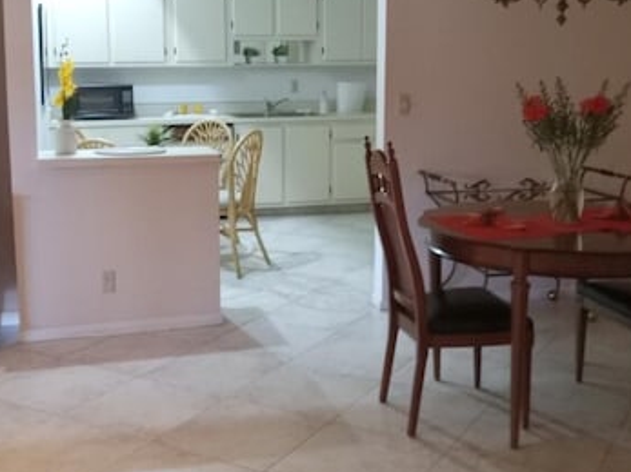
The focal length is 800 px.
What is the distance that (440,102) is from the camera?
14.5ft

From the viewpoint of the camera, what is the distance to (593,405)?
3357mm

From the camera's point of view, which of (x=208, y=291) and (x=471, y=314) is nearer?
(x=471, y=314)

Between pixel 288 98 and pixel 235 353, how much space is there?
419 centimetres

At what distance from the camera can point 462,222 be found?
3167 mm

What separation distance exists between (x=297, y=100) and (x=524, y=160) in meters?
3.46

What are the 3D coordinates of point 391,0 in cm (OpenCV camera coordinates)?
(41, -126, 424)

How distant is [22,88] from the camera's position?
3809 mm

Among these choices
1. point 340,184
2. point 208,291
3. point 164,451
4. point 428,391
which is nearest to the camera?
point 164,451

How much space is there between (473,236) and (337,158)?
4.38 meters

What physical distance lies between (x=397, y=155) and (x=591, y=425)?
5.91 ft

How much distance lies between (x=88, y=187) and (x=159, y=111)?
11.1 ft

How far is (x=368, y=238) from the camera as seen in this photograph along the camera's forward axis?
6.40 metres

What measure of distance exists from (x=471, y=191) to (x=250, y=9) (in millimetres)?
3468

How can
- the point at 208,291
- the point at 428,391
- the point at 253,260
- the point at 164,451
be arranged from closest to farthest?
the point at 164,451
the point at 428,391
the point at 208,291
the point at 253,260

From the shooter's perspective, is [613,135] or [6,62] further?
[613,135]

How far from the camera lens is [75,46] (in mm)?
6689

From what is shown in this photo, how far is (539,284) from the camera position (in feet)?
15.9

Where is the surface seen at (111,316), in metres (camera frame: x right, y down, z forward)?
(-1.06, 0.42, 4.16)

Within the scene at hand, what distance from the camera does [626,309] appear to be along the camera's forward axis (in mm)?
3218

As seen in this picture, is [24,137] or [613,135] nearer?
[24,137]

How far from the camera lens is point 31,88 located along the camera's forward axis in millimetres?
3822

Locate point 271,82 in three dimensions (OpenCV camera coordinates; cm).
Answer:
(-42, -147, 758)
